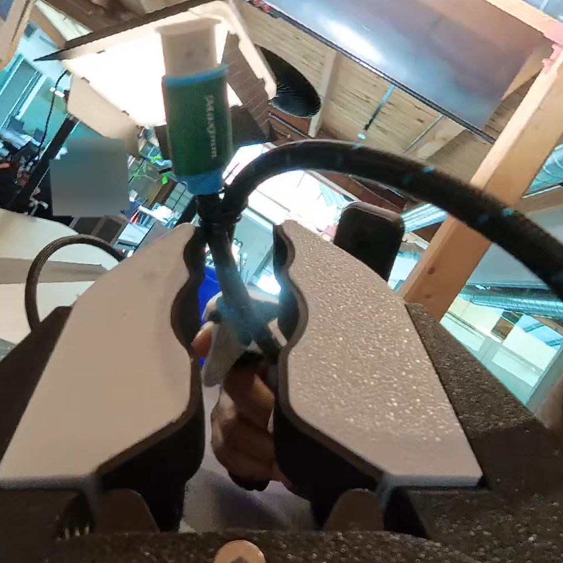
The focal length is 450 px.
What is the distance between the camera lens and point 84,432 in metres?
0.067

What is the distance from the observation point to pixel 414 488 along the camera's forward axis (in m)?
0.065

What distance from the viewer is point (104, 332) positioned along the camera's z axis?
8.5 centimetres

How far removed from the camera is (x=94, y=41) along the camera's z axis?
0.584 meters

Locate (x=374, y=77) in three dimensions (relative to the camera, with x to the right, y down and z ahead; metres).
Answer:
(0.906, -2.048, 4.550)

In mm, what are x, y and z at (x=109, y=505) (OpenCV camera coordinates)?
(-23, 29, 59)

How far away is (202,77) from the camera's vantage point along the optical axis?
0.354ft

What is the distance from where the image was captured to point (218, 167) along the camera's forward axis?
0.118 m

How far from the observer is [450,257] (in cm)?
197.4

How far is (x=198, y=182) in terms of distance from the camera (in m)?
0.118

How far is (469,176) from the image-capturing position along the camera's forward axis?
199.25 inches
